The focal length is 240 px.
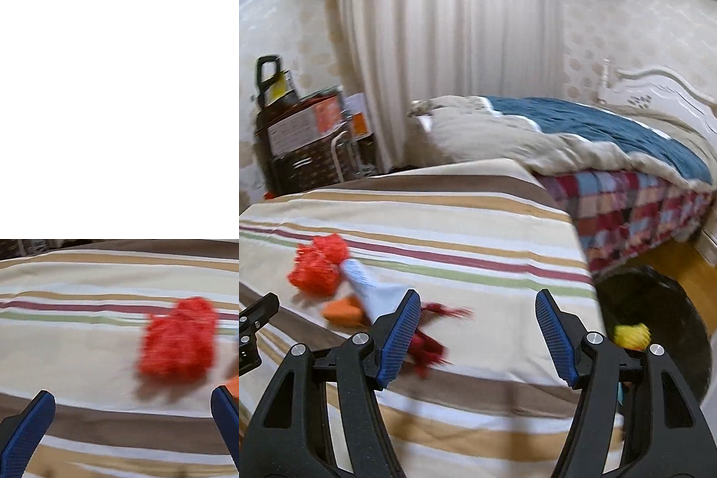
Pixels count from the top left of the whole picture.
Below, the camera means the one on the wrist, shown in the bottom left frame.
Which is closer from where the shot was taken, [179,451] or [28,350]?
[179,451]

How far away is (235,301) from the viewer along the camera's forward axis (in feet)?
0.81

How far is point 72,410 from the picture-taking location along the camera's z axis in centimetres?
17.7

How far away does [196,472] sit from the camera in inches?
5.44

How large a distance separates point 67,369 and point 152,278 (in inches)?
6.45

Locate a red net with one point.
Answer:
(177, 341)

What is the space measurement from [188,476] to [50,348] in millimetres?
166

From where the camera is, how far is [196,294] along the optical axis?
0.848 ft

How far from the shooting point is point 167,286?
27.2cm

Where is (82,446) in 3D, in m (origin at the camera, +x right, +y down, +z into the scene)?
(-0.027, 0.063, 0.158)

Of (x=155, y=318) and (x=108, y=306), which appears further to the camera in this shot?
(x=108, y=306)

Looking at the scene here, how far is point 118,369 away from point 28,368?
84 mm

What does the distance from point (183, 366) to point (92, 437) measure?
83 mm

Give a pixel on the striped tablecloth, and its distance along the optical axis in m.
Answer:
[14, 341], 0.231 m

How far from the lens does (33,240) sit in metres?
1.51

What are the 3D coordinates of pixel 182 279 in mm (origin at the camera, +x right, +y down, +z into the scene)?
(81, -99, 278)

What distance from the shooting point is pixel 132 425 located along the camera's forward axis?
16.6cm

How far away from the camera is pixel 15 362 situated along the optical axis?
8.33 inches

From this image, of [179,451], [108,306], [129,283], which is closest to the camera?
[179,451]
